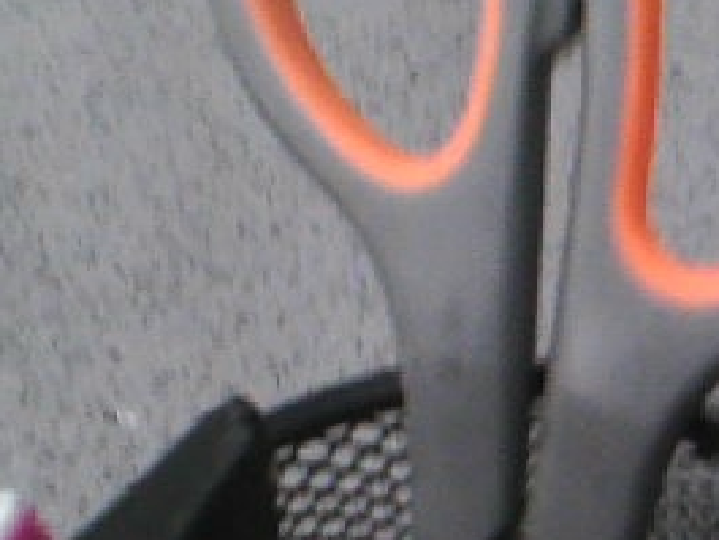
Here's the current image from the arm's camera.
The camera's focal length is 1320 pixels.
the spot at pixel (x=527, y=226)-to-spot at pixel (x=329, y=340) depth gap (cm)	16.0
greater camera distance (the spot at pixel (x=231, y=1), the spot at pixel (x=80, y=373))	spot at pixel (x=80, y=373)
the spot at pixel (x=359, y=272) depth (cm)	30.6
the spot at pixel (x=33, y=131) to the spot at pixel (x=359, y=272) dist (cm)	10.7
